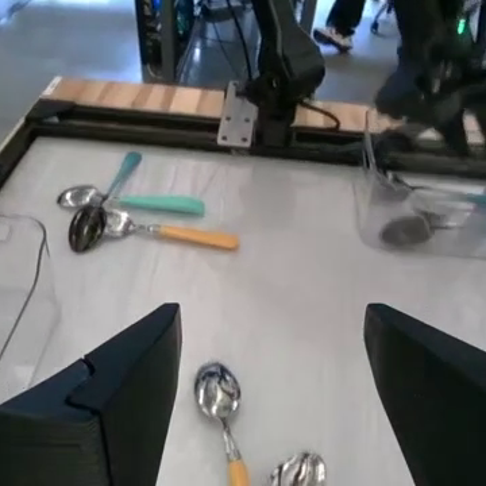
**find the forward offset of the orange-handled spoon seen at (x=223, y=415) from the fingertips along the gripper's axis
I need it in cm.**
Around 22.9 cm.

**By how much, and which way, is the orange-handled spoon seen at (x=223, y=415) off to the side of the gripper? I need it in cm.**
Left by 2.0 cm.

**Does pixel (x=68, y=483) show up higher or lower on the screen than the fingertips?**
Lower.

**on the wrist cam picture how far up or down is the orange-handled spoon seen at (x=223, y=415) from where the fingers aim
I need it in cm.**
Down by 22.8 cm.

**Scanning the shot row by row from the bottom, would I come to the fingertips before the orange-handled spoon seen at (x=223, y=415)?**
No.

